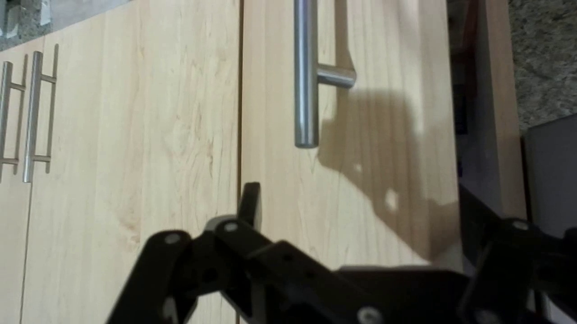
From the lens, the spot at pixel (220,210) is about 36 centimetres away.
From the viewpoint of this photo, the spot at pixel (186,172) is 39 centimetres away.
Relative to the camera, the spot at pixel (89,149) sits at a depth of 48 centimetres.
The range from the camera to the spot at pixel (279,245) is 10 centimetres.
